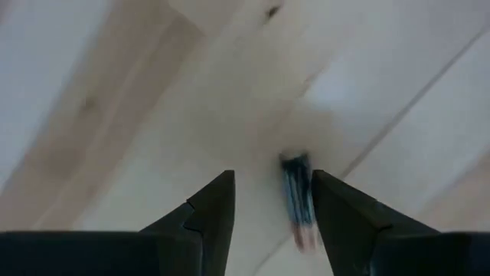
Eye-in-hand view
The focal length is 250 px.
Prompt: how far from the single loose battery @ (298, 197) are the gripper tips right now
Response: about 0.022 m

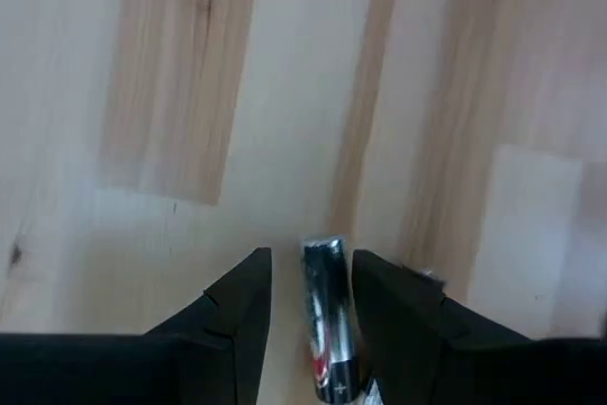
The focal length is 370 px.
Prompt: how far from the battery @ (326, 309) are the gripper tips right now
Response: about 0.012 m

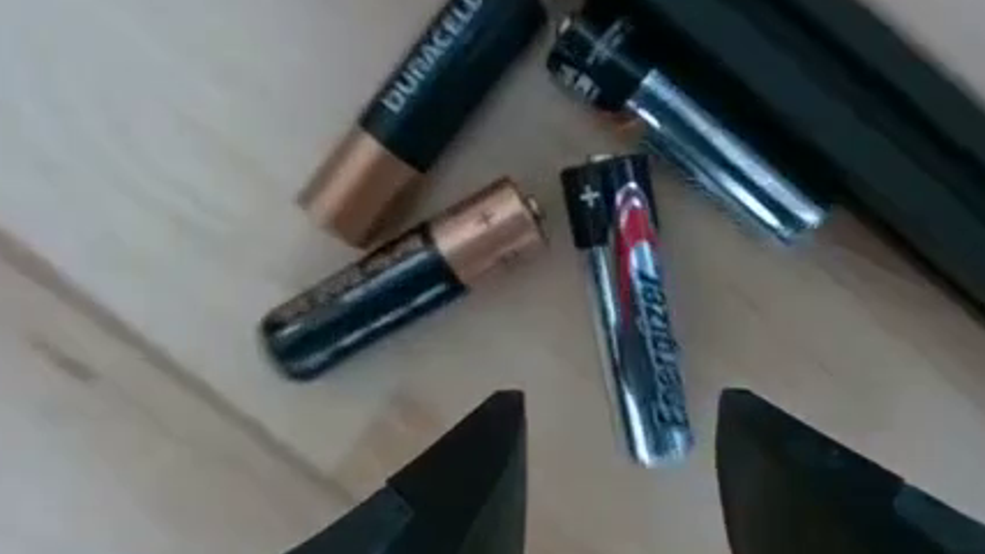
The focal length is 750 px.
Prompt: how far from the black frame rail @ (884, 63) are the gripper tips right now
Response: about 0.065 m

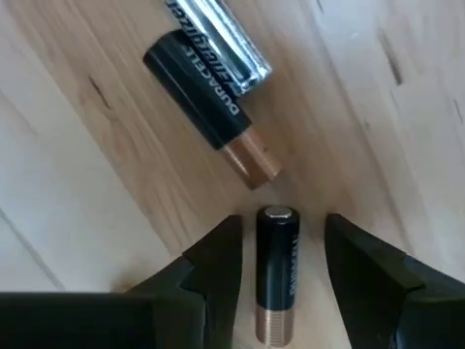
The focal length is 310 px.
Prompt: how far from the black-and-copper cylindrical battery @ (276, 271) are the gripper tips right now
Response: about 0.019 m

